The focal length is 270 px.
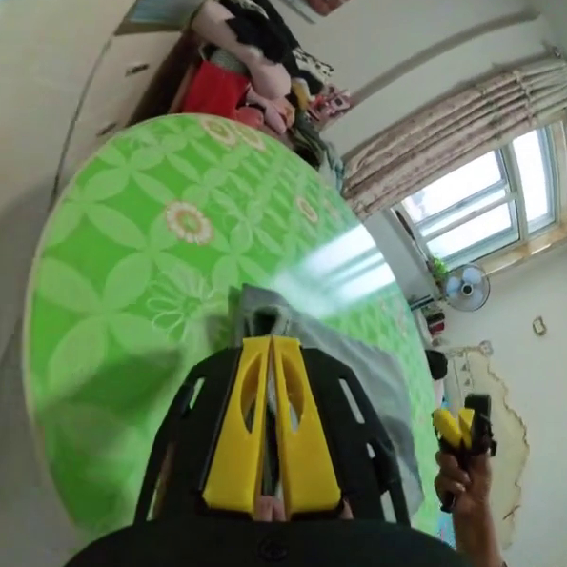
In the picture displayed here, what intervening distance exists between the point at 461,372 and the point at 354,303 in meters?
2.968

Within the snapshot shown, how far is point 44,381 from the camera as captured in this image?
120 millimetres

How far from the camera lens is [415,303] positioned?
9.592 feet

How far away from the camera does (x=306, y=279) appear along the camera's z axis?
444 millimetres

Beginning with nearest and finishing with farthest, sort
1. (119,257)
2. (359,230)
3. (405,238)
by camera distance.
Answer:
(119,257), (359,230), (405,238)

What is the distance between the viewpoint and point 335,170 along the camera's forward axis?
76.87 inches

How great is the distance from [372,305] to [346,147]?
1.763 meters

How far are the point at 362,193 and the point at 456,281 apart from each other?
58.65 inches

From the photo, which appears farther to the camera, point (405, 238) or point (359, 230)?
point (405, 238)

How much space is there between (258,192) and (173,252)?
253 millimetres

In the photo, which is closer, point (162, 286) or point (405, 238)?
point (162, 286)

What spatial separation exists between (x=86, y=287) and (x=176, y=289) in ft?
0.277

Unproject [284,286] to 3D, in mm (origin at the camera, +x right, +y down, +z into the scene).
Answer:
(2, 4, 382)

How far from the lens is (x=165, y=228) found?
0.267 m

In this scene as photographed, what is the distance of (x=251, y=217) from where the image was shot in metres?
0.405

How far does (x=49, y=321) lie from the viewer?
0.140 m

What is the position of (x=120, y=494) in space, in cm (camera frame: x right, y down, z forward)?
(-10.7, 13.2, 11.7)

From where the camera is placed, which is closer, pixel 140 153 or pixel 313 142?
pixel 140 153

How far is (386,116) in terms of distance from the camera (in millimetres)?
1788

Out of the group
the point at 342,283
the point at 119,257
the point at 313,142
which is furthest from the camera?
the point at 313,142

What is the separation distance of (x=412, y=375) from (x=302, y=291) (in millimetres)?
526

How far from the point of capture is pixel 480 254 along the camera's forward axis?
9.631 feet

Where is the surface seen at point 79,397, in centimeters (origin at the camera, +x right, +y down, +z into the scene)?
(-13.4, 6.9, 13.3)
